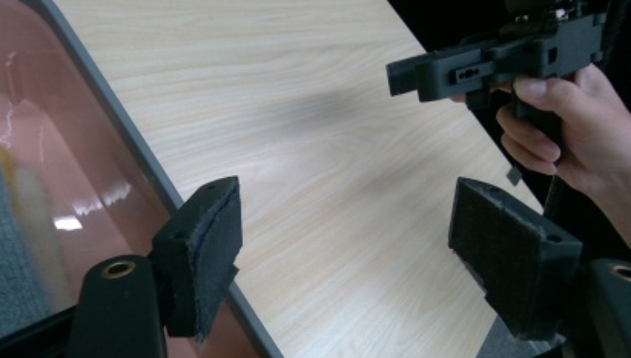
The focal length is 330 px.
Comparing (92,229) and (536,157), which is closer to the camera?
(92,229)

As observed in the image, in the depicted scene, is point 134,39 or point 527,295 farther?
point 134,39

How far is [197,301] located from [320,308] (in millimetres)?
203

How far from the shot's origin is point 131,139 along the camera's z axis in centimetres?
15.3

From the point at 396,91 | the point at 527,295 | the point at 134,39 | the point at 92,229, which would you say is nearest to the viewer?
the point at 527,295

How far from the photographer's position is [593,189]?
0.247m

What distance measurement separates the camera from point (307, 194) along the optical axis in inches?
11.98

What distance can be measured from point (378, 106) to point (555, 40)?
0.244m

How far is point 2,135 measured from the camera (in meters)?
0.202

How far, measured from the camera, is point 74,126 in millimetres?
198

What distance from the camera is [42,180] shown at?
20.1cm

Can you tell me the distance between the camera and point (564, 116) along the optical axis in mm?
222

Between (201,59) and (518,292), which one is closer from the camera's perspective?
(518,292)

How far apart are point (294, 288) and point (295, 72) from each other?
0.763ft

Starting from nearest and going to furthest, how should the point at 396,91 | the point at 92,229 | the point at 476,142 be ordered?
the point at 92,229, the point at 396,91, the point at 476,142

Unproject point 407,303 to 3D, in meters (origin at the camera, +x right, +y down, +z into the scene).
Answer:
(0.084, 0.114, 0.304)

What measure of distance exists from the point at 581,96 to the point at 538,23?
0.055 m

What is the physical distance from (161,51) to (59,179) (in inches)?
5.70

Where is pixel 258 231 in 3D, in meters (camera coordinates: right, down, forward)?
(-0.045, 0.041, 0.263)

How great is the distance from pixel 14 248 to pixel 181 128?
13.3 centimetres

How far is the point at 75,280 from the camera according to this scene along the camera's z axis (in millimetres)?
189

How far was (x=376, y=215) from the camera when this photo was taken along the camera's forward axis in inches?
13.22

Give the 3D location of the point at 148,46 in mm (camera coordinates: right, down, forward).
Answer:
(-145, -115, 289)
